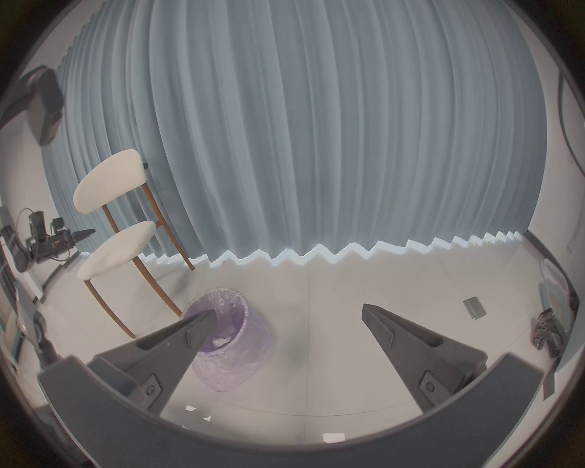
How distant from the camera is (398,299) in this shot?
57.2 centimetres

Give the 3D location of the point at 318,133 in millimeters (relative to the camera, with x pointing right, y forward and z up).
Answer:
(111, 579, 418)

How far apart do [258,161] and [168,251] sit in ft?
3.217

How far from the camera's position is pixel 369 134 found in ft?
1.772

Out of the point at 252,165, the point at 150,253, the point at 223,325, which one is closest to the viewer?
the point at 223,325

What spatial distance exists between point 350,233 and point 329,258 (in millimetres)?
183

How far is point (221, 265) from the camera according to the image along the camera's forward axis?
94.5 cm

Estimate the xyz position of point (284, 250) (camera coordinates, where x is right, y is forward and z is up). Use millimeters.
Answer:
(-47, 960, -99)

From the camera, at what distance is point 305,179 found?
666 millimetres

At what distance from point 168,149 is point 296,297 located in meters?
0.925

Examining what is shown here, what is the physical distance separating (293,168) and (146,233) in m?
0.655

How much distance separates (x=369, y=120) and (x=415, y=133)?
0.210 metres

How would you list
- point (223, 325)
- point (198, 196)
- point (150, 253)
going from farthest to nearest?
point (150, 253)
point (198, 196)
point (223, 325)

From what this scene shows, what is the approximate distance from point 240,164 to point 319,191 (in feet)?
1.318

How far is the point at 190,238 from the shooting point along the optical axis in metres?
0.904

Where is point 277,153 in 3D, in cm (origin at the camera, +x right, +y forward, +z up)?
(-6.4, 65.5, 36.2)

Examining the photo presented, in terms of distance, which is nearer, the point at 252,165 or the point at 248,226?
the point at 252,165

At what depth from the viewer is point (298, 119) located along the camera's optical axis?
528 mm

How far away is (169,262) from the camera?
102.4cm

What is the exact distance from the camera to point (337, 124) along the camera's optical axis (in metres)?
0.507

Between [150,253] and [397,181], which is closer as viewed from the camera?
[397,181]

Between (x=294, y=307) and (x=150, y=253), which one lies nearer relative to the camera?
(x=294, y=307)

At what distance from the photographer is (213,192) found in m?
0.735
